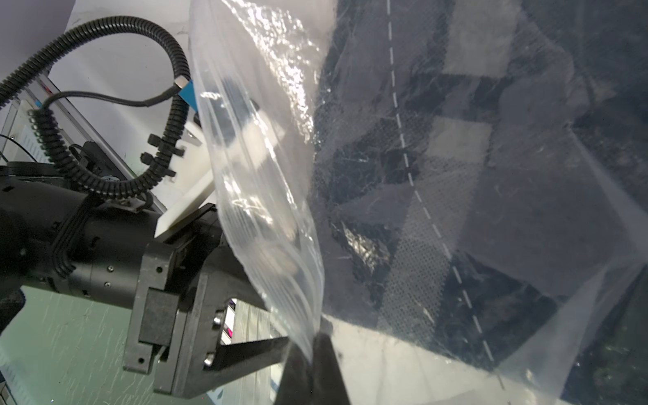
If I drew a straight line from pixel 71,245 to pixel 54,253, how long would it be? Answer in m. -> About 0.008 m
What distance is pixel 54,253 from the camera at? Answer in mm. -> About 139 mm
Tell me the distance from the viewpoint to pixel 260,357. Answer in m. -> About 0.174 m
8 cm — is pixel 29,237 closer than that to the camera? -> No
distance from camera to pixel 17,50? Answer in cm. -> About 43.6 cm
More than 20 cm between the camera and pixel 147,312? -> No
